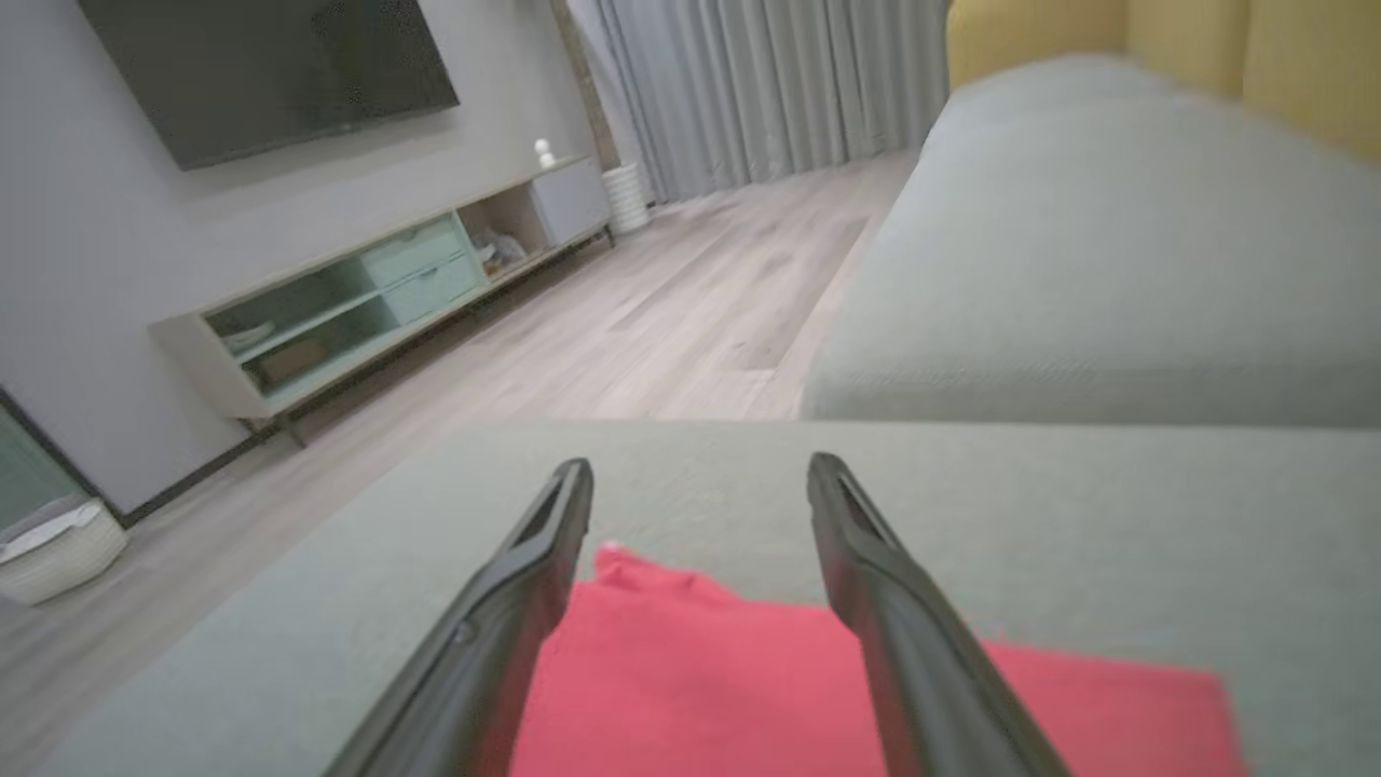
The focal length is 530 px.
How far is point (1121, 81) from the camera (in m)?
1.170
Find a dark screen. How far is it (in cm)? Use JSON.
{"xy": [270, 75], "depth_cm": 177.3}
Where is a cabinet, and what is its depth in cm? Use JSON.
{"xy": [377, 291], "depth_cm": 188.0}
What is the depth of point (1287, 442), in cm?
24.1
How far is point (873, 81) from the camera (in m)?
2.956
